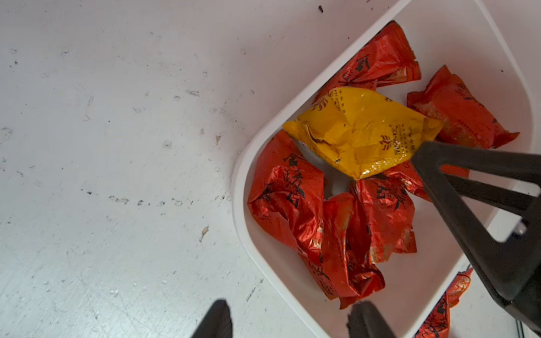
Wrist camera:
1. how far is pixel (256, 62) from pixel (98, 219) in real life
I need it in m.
0.146
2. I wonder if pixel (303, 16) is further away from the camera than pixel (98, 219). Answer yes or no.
yes
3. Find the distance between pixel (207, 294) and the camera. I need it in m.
0.251
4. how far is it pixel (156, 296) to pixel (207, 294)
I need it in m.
0.034
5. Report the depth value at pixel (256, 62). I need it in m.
0.251
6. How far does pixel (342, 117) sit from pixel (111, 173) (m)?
0.155
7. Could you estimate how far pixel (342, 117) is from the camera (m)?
0.224
